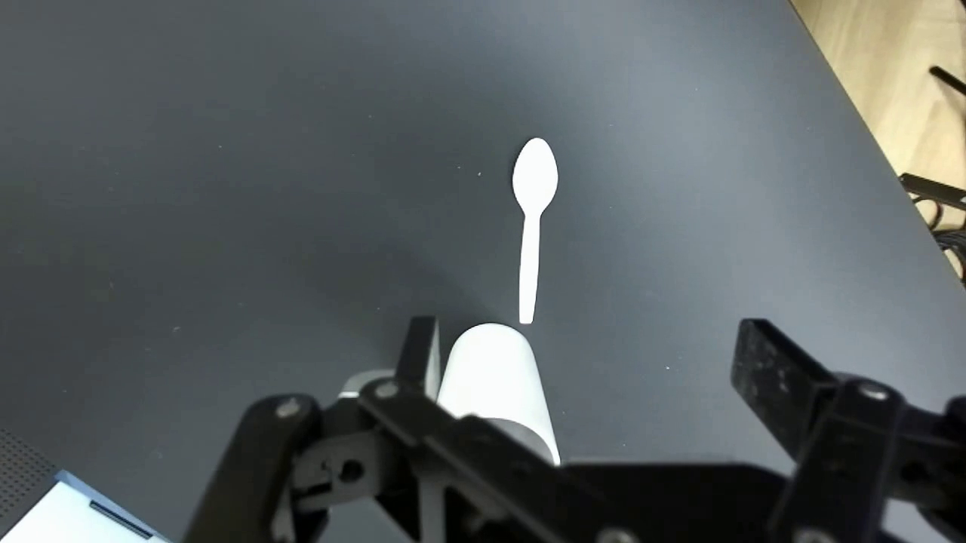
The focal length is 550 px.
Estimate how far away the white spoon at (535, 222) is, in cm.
42.7
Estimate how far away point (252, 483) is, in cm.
8.7
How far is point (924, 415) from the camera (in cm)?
11.8
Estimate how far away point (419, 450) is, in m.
0.094
